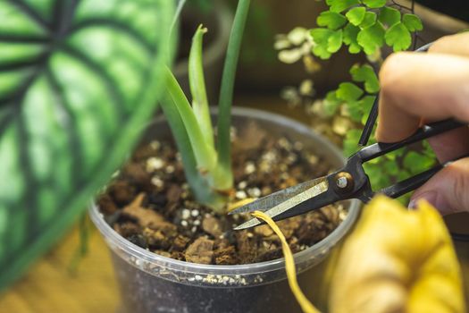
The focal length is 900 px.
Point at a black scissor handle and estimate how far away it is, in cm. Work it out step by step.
Location: (408, 140)
Opposite edges: (359, 156), (464, 122)
Apparent size = sqrt((464 - 359)^2 + (156 - 122)^2) = 110 px
Actual size: about 4.4 cm
Distance = focal length * actual size / apparent size = 900 * 4.4 / 110 = 36.0 cm
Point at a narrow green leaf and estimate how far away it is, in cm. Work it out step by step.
Location: (199, 87)
Opposite edges: (197, 28), (207, 144)
Apparent size = sqrt((207 - 197)^2 + (144 - 28)^2) = 116 px
Actual size: about 5.6 cm
Distance = focal length * actual size / apparent size = 900 * 5.6 / 116 = 43.4 cm
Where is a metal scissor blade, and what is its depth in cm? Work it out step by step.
Location: (277, 197)
Opposite edges: (229, 214), (325, 177)
Apparent size = sqrt((325 - 229)^2 + (214 - 177)^2) = 103 px
Actual size: about 4.5 cm
Distance = focal length * actual size / apparent size = 900 * 4.5 / 103 = 39.3 cm
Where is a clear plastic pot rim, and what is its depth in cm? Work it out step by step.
Location: (245, 268)
Opposite edges: (119, 255), (357, 201)
Apparent size = sqrt((357 - 119)^2 + (255 - 201)^2) = 244 px
Actual size: about 11.0 cm
Distance = focal length * actual size / apparent size = 900 * 11.0 / 244 = 40.6 cm
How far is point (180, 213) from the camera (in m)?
0.443
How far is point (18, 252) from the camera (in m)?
0.292
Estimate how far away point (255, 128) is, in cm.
49.8
